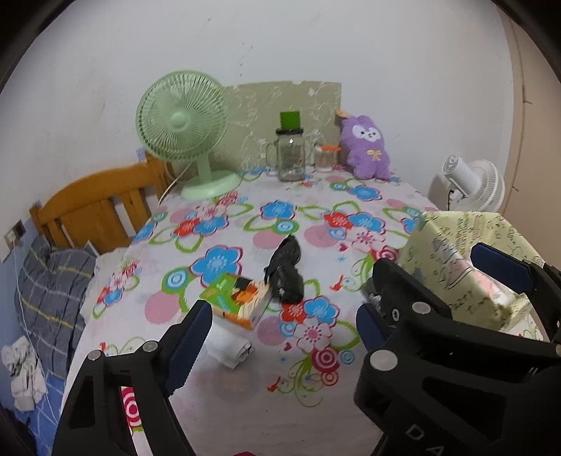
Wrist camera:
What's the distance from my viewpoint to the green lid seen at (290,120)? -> Measured from the camera, the green lid seen at (290,120) is 47.4 centimetres away.
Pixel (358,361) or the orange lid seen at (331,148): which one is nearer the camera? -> Of the two, pixel (358,361) and the orange lid seen at (331,148), the one nearest the camera is pixel (358,361).
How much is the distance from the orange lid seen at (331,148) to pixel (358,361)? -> The Euclidean distance from the orange lid seen at (331,148) to pixel (358,361) measures 53.9 centimetres.
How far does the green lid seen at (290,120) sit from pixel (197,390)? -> Measured point to point, pixel (197,390) and the green lid seen at (290,120) are 55.7 centimetres apart.
